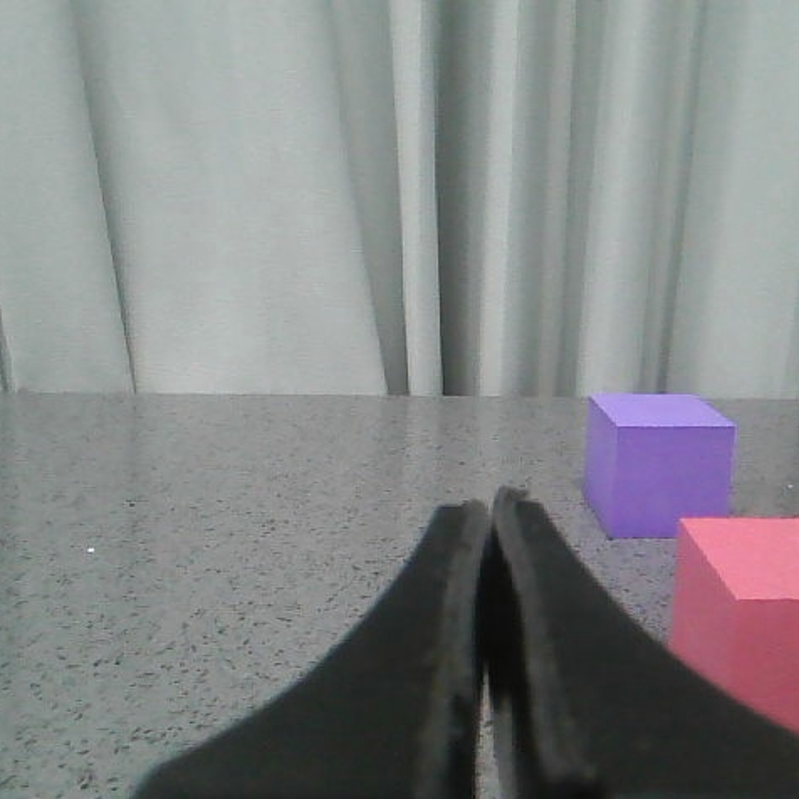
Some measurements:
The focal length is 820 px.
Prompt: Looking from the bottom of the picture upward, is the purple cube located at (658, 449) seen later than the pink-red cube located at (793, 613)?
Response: yes

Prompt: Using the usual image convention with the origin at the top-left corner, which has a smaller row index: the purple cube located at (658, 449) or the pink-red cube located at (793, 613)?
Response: the purple cube

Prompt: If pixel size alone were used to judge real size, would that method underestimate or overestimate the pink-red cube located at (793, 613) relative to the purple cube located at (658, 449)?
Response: overestimate

